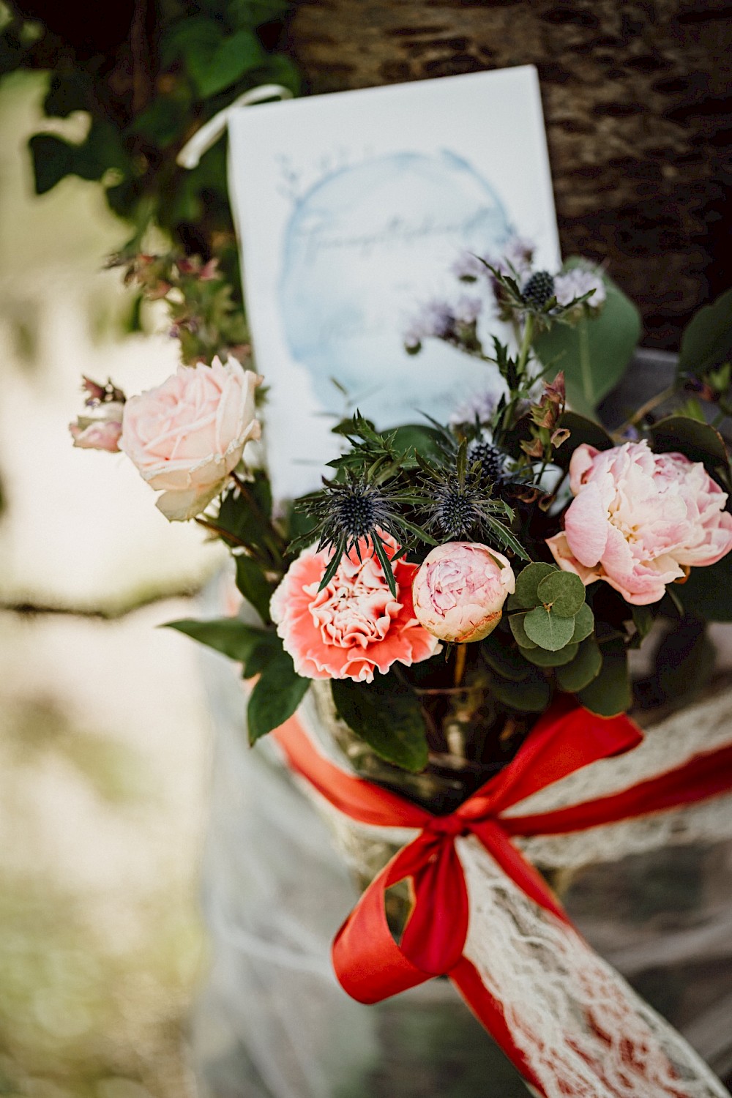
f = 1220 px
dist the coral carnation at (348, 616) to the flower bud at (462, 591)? My estimate is 1.8 inches.
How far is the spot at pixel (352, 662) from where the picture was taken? Looks like 17.2 inches.
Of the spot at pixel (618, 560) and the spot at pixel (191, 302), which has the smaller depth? That would be the spot at pixel (618, 560).
